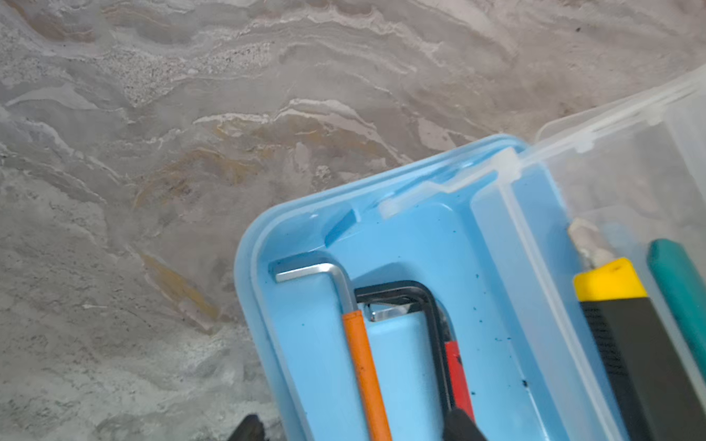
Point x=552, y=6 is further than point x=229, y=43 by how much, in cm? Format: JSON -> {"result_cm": 11.0}
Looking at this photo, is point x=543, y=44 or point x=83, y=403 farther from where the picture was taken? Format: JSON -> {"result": "point x=543, y=44"}
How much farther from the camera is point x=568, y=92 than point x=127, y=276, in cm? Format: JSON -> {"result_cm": 13.4}
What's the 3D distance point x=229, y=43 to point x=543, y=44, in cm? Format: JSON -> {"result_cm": 26.3}
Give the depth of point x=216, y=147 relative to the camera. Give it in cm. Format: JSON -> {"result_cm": 20.4}
